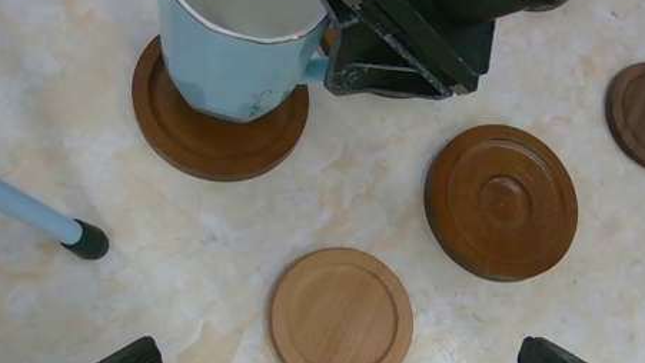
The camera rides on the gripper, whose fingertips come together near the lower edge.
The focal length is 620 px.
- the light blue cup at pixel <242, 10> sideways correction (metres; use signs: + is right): -0.051
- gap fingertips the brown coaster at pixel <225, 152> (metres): 0.258
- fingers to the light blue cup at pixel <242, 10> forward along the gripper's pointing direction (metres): 0.234
